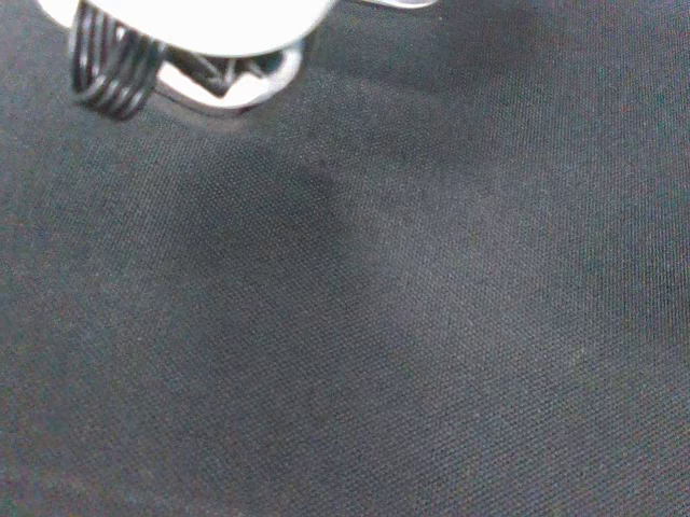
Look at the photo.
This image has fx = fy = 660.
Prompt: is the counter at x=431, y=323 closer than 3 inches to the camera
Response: no

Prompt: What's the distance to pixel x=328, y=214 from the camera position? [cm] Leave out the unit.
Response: 13.7

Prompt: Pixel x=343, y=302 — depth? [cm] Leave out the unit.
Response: 12.9

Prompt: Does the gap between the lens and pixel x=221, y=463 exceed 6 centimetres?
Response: yes

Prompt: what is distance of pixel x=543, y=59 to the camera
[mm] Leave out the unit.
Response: 162

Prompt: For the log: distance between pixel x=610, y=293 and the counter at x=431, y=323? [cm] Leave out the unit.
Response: 3.8

